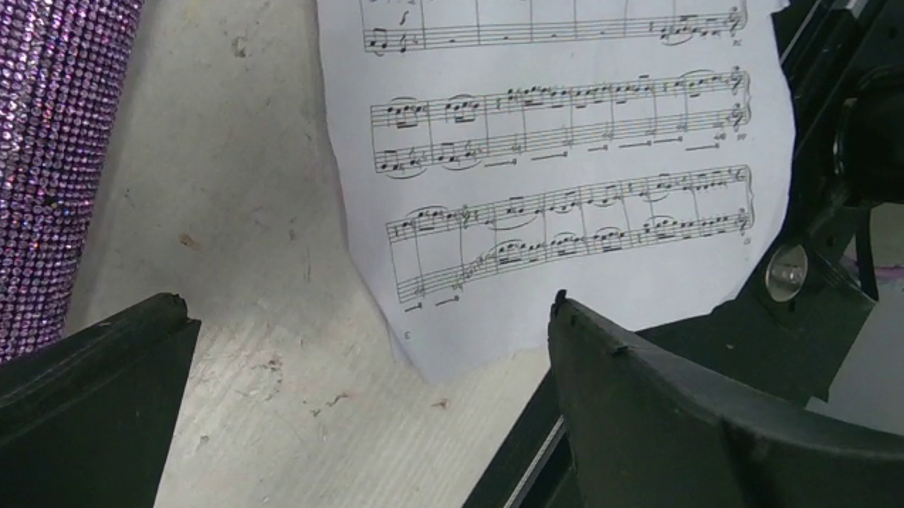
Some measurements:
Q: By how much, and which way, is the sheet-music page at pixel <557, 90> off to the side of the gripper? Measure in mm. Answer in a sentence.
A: For the fingers to line up with the sheet-music page at pixel <557, 90>, the hand should shift 70 mm right.
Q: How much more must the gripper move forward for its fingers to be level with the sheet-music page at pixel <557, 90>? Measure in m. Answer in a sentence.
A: The approach depth from the fingertips to the sheet-music page at pixel <557, 90> is about 0.116 m.
